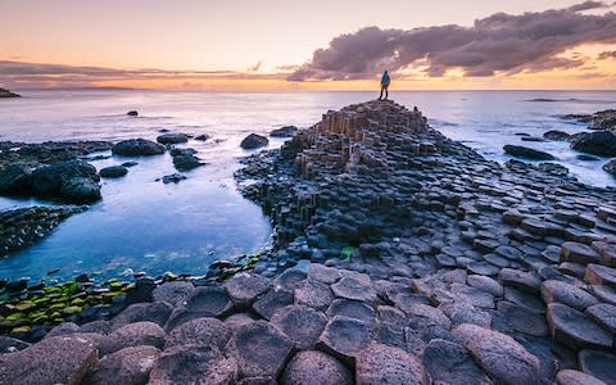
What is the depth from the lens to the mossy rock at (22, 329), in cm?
505.5
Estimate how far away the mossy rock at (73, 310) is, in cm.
560.9
